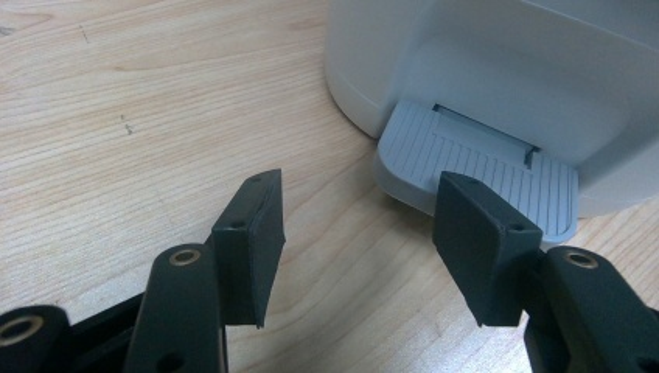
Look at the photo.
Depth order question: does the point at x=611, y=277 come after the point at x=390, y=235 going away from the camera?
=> No
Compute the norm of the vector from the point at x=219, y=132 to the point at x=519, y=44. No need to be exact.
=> 113 mm
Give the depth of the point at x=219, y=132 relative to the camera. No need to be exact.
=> Its depth is about 144 mm.
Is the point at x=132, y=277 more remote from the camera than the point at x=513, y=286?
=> Yes
